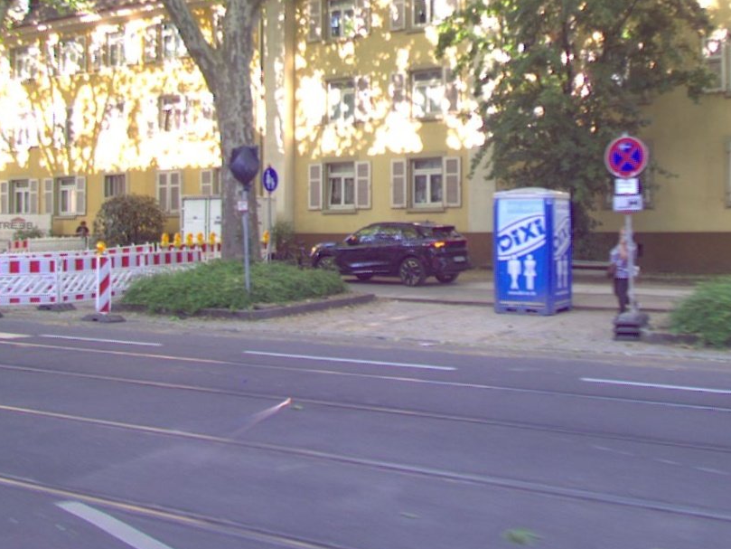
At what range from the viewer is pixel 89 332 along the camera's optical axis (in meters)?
14.6

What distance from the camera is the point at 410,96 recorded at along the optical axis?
1169 inches

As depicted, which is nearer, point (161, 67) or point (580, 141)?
point (580, 141)

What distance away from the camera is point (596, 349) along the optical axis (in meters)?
12.1

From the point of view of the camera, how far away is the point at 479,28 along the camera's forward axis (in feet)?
91.9

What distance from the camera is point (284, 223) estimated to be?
2920 cm

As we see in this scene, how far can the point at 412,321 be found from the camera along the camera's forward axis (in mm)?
16020

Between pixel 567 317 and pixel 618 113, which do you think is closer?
pixel 567 317

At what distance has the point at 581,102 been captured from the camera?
24.5m

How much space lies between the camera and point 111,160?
120ft

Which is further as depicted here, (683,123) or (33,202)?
(33,202)

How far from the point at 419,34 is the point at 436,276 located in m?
10.3

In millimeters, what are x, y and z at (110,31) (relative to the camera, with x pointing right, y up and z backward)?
(-10405, 9659, -36469)

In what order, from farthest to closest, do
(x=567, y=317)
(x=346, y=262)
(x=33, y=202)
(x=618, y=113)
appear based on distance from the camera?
(x=33, y=202), (x=618, y=113), (x=346, y=262), (x=567, y=317)

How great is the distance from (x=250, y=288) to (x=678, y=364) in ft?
28.6

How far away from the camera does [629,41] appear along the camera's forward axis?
84.2 ft

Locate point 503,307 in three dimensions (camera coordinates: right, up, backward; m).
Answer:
(2.60, -0.60, -16.94)

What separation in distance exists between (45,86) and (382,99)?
16894 millimetres

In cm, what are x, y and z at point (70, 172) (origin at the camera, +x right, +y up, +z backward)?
(-1240, 419, -3808)

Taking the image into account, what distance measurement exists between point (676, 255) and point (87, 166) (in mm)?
24047

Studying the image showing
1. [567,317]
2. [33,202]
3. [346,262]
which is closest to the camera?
[567,317]

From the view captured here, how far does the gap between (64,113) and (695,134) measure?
25.9 meters

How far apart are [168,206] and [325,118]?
7.67 m
